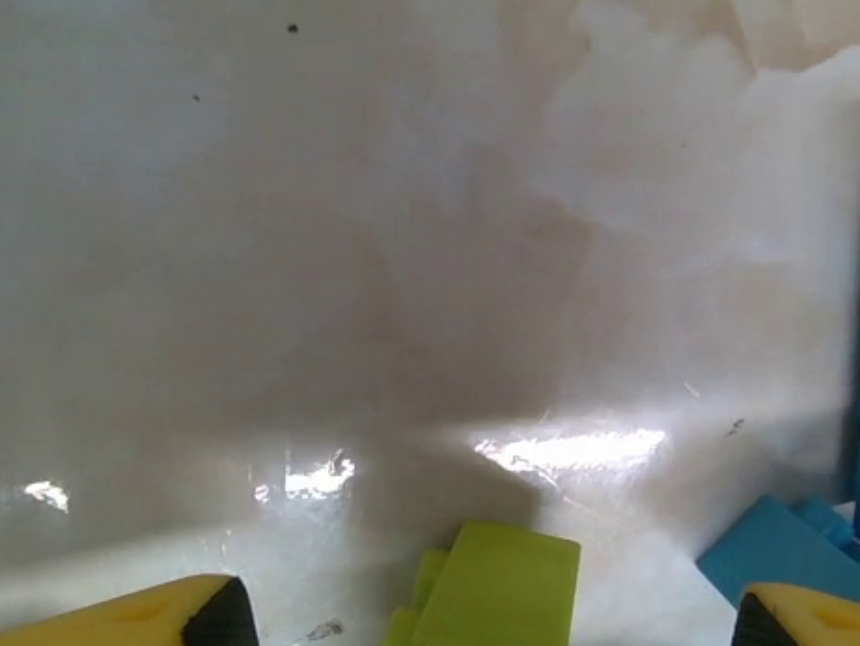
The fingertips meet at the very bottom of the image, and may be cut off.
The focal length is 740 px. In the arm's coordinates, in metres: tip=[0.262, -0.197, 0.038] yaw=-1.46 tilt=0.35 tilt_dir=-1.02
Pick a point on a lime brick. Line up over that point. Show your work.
Lime brick: pixel (499, 587)
Going straight down, the gripper lands at: (492, 616)
Offset right in the image ≈ 0.004 m
Offset up in the image ≈ -0.001 m
Image right, in the arm's axes = (cos(yaw), sin(yaw)) = (cos(-1.46), sin(-1.46)) = (0.111, -0.994)
Image up, in the arm's axes = (-sin(yaw), cos(yaw)) = (0.994, 0.111)
Move = offset right · image right + offset up · image up = 0.004 · (0.111, -0.994) + (-0.001) · (0.994, 0.111) = (-0.001, -0.004) m
Goal = tip + move = (0.262, -0.197) + (-0.001, -0.004) = (0.261, -0.201) m
Length of the move = √((-0.001)² + (-0.004)²) = 0.004 m
Lined up before moving (within 0.02 m)? 0.004 < 0.02, so yes
